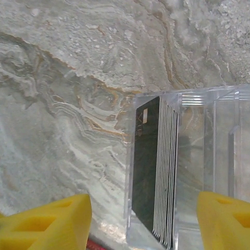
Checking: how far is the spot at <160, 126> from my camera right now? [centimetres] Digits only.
12.9
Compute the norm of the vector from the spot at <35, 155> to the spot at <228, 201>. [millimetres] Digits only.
200
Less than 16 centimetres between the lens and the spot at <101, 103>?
no
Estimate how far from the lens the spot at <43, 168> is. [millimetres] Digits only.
218
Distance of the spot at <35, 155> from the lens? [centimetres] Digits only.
22.4
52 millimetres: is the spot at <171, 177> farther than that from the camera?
yes
